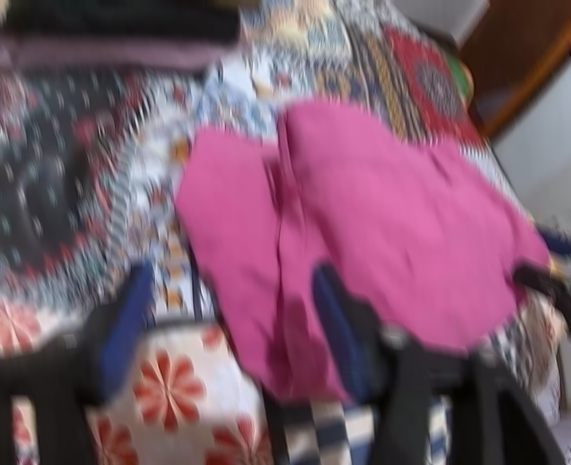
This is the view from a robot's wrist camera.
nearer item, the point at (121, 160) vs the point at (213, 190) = The point at (213, 190).
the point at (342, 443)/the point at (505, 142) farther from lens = The point at (505, 142).
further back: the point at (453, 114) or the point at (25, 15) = The point at (453, 114).
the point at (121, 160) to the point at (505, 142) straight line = 158.5cm.
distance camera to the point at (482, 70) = 181.4cm.
